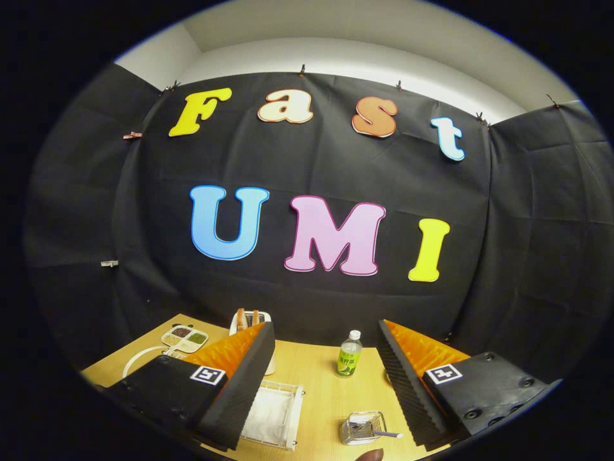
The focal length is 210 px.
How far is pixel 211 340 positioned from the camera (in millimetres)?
619

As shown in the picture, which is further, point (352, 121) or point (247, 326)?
point (352, 121)

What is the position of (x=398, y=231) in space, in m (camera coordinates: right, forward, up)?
(0.351, 0.757, -0.002)

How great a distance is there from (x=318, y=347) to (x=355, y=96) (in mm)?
1190

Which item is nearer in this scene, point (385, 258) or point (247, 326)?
point (247, 326)

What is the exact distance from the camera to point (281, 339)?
771 mm

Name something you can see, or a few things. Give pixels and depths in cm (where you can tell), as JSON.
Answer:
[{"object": "toaster", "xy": [250, 317], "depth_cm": 59.6}, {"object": "small wire basket", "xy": [361, 428]}, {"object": "green-labelled bottle", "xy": [349, 353], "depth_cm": 46.9}, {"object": "white wire dish rack", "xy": [274, 415]}, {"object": "wooden table", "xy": [325, 384], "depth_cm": 45.8}]

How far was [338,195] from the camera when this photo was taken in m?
0.749

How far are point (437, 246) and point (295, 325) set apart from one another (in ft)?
2.317

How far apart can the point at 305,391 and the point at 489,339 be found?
3.036 feet

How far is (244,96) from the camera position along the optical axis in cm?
72.2

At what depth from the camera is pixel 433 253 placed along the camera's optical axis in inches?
30.00

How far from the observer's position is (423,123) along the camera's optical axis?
0.739 meters

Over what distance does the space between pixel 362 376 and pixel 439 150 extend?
1.079 metres

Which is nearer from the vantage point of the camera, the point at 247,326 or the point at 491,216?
the point at 247,326

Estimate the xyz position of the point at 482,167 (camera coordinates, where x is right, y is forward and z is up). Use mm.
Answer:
(891, 754, 396)

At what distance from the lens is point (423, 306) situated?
76.9cm

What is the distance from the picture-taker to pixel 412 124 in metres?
0.738
